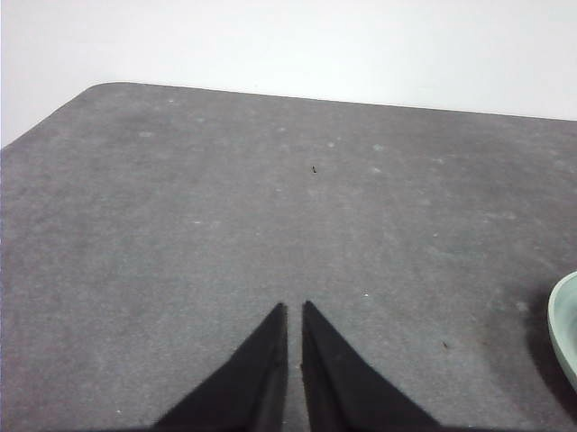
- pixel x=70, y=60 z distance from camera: 26.4 inches.
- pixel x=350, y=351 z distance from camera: 3.6 inches.
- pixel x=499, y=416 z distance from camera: 9.1 inches.
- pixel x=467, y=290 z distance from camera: 12.7 inches.
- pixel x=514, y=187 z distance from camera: 19.3 inches.
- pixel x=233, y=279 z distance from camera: 12.1 inches.
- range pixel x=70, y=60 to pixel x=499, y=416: 29.4 inches.
